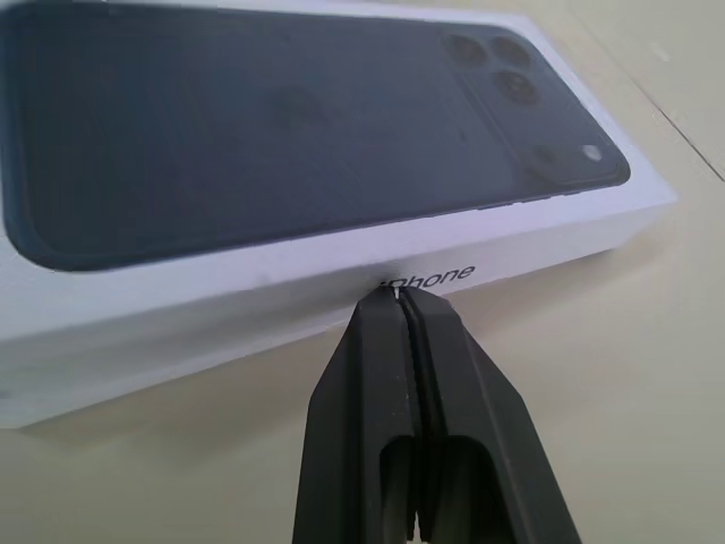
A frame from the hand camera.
Can you tell me which is farther away, point [480, 360] or point [187, 398]?
1: point [187, 398]
2: point [480, 360]

1

Length of the straight line joining point [187, 398] and point [259, 126]?
1: 6cm
2: 3cm

1

Point [573, 271] closer than point [165, 292]?
1: Yes
2: No

2

Need depth of point [259, 126] from the camera.
1: 10cm
2: 20cm

1

depth from camera for point [74, 241]
1: 19cm
2: 12cm
3: 7cm
4: 5cm

3

How far is point [172, 326] from me, looking through this camera?
1: 8cm
2: 13cm
3: 5cm
4: 22cm

1

